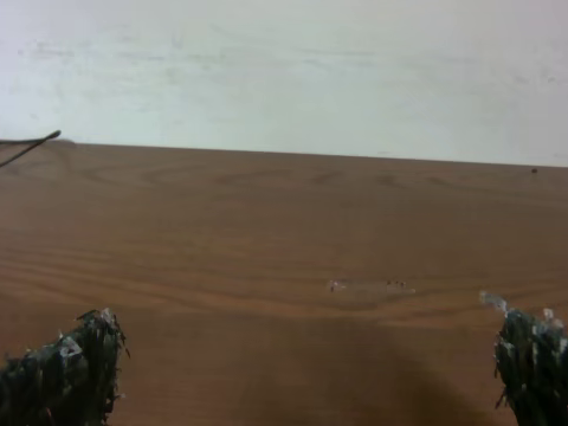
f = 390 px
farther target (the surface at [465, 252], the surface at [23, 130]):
The surface at [23, 130]
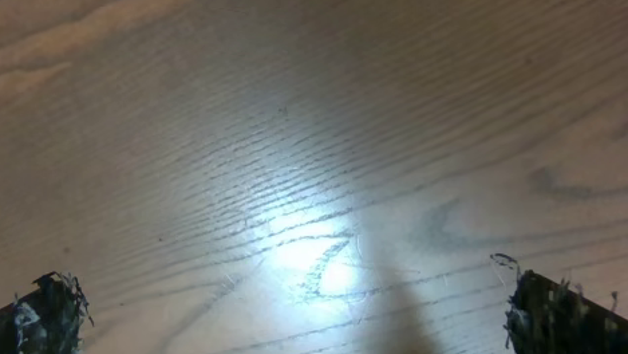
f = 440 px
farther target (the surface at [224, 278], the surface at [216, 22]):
The surface at [224, 278]
